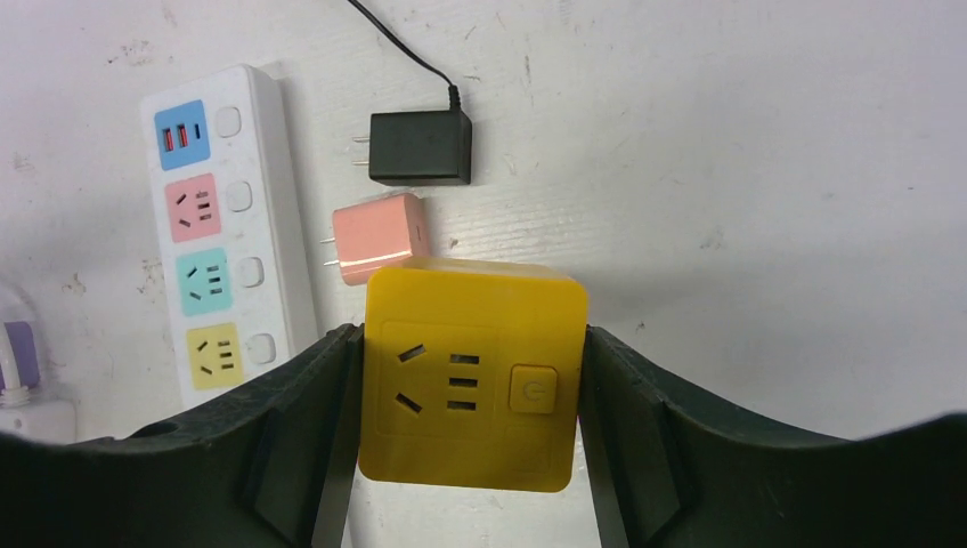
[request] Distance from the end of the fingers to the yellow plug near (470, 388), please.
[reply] About 2.2 cm
